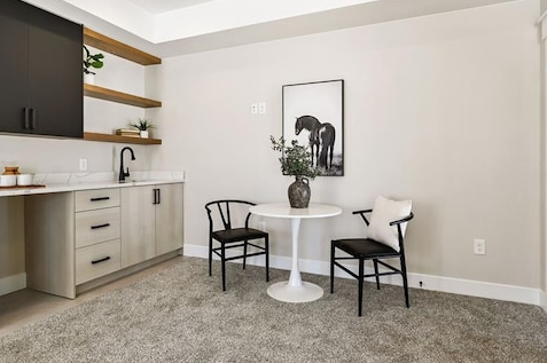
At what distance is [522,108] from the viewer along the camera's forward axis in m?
2.58

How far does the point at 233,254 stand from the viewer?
3764mm

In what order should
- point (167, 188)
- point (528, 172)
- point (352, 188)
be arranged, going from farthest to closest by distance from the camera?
point (167, 188), point (352, 188), point (528, 172)

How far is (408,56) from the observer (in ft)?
9.64

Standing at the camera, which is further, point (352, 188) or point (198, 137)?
point (198, 137)

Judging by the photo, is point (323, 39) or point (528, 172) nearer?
point (528, 172)

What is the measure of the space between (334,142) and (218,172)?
137 cm

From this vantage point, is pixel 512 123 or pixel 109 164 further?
pixel 109 164

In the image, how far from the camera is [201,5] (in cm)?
337

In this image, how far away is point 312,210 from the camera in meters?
2.76

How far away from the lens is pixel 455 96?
2.78 metres

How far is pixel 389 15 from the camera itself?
287 centimetres

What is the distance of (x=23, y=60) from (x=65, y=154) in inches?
37.0

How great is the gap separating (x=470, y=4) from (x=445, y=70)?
51 centimetres

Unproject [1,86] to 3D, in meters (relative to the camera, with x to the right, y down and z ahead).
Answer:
(-1.96, -0.69, 2.52)

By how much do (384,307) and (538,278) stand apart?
1.22 metres

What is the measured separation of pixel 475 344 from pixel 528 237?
113 centimetres

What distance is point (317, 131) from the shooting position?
3275 mm

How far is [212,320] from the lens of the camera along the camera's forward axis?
2314 millimetres

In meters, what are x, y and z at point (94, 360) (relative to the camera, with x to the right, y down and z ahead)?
(-0.96, 0.96, 1.84)

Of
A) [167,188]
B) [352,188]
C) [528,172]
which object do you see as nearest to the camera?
[528,172]

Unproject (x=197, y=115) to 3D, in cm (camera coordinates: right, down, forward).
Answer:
(-86, -76, 392)

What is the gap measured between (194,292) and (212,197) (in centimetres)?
128
